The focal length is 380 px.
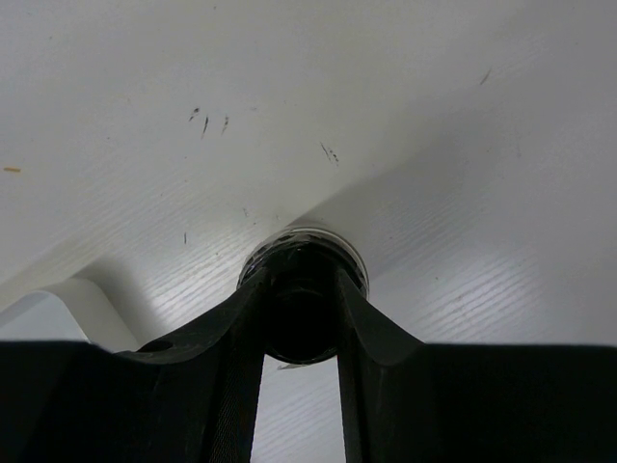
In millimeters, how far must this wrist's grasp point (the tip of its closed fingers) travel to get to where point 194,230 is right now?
143

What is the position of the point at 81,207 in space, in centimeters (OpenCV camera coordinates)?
(-16.6, -1.5, 26.4)

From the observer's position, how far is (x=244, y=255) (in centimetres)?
26.7

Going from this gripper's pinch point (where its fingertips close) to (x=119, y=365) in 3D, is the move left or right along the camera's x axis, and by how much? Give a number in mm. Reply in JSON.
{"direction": "left", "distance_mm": 16}

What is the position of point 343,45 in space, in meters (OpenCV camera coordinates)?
(0.018, -0.127, 0.261)

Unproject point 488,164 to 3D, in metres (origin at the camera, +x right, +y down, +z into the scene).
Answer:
(0.121, -0.045, 0.266)

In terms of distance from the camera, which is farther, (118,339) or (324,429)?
(324,429)

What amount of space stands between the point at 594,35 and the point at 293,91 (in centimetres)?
21.5

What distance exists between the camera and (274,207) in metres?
0.266

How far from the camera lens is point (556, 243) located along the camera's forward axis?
10.61 inches

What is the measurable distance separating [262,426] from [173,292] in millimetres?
117

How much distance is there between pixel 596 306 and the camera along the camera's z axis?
0.272m

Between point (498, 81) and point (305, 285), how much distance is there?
0.718 feet

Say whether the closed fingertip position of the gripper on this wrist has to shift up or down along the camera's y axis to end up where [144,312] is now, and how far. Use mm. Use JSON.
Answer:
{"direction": "down", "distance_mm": 40}

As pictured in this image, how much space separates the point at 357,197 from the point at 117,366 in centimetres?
23.3

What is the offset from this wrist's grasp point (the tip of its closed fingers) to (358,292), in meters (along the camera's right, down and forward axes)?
(0.018, 0.000, -0.035)

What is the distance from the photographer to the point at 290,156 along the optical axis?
264mm

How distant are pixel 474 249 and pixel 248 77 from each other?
0.200 meters

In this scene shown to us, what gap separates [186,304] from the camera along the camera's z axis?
0.882 feet

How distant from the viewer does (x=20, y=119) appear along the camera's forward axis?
261mm

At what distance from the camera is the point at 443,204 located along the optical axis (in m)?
0.267

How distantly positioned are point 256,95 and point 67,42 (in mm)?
135

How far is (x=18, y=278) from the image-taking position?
26.6 centimetres
